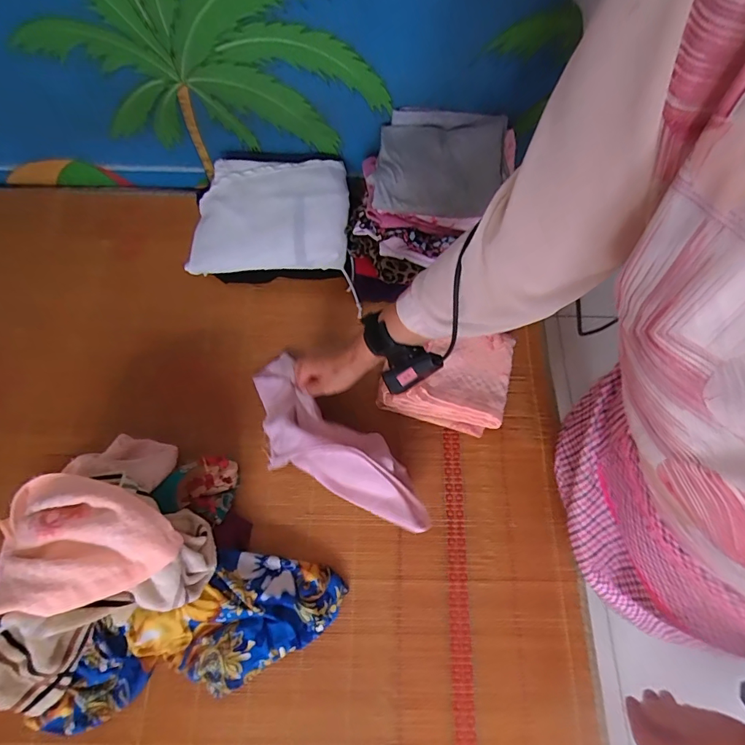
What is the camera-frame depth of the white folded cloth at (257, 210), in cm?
68.3
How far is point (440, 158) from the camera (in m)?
0.611
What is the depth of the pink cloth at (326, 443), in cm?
59.1
